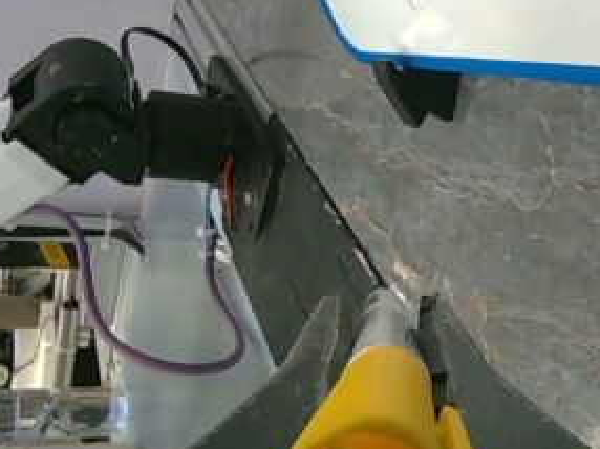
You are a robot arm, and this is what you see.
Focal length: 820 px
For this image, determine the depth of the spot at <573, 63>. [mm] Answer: 221
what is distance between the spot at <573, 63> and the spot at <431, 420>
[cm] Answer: 17.0
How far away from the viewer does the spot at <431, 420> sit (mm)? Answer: 77
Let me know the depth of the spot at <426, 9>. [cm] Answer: 28.4
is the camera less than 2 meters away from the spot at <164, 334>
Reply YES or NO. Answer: YES
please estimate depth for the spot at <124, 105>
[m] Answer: 0.549
